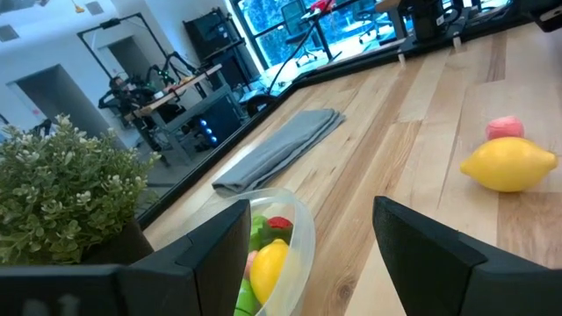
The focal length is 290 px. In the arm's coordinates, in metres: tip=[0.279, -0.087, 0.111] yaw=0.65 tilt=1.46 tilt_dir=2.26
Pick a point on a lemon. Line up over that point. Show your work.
Lemon: at (510, 163)
Going straight down, the gripper lands: below the picture
Gap right in the picture ~ 0.139 m
Gap up in the picture ~ 0.107 m
Picture right, in the arm's axes = (cos(yaw), sin(yaw)) = (cos(0.65), sin(0.65)) = (0.796, 0.605)
Picture up, in the arm's axes = (-sin(yaw), cos(yaw)) = (-0.605, 0.796)
Move = gap right * picture right + gap up * picture up = 0.139 * (0.796, 0.605) + 0.107 * (-0.605, 0.796) = (0.046, 0.169) m
Target = tip + move = (0.279, -0.087) + (0.046, 0.169) = (0.325, 0.082) m
Distance to move = sqrt(0.046**2 + 0.169**2) = 0.175 m
Lined up already (within 0.02 m)? 0.175 >= 0.02, so no
